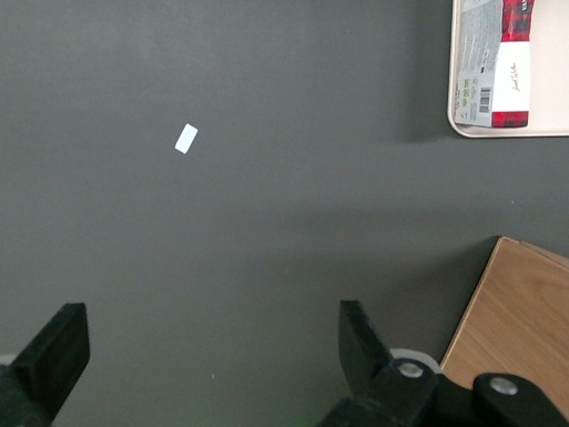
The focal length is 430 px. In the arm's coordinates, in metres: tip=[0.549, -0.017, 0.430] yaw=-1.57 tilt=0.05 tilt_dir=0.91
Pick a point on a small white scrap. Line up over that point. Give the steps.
Small white scrap: at (185, 139)
Going straight down, the gripper lands at: (244, 164)
Offset right in the picture ≈ -0.078 m
Offset up in the picture ≈ 0.034 m
Picture right, in the arm's axes = (cos(yaw), sin(yaw)) = (cos(-1.57), sin(-1.57)) = (0.001, -1.000)
Picture up, in the arm's axes = (-sin(yaw), cos(yaw)) = (1.000, 0.001)
Move = offset right × picture right + offset up × picture up = -0.078 × (0.001, -1.000) + 0.034 × (1.000, 0.001) = (0.034, 0.078) m
Goal = tip + move = (0.549, -0.017) + (0.034, 0.078) = (0.583, 0.061) m
Length of the move = √(0.034² + 0.078²) = 0.085 m
Lined up already (within 0.02 m)? 0.085 ≥ 0.02, so no
